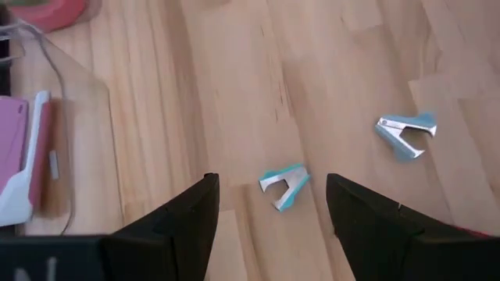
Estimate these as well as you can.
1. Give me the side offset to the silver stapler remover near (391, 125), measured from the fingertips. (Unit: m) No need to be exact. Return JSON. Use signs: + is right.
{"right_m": 0.14}
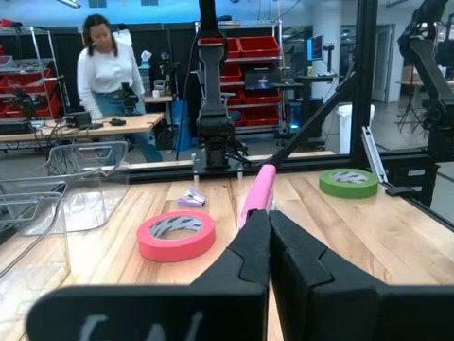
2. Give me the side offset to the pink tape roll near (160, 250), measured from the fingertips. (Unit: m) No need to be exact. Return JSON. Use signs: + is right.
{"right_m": -0.13}
